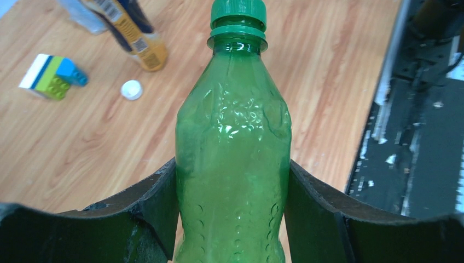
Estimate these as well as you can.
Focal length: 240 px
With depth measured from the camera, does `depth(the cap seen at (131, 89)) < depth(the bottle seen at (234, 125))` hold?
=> no
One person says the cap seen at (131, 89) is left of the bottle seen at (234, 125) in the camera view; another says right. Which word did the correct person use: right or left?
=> left
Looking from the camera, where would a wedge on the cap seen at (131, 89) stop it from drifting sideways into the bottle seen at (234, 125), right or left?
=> right
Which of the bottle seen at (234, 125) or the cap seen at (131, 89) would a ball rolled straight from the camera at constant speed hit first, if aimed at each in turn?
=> the bottle
